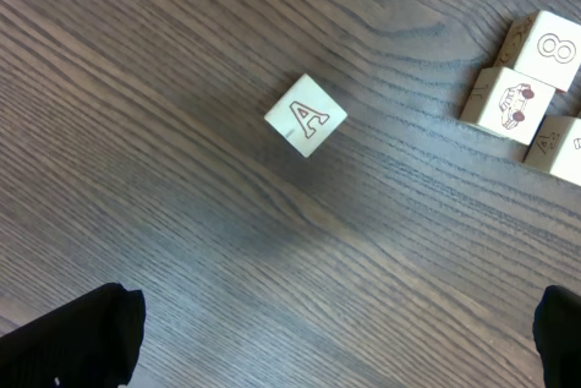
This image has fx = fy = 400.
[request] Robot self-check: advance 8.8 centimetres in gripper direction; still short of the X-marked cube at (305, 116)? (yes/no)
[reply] Yes
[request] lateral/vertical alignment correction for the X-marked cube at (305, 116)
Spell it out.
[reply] Left: one centimetre; up: one centimetre
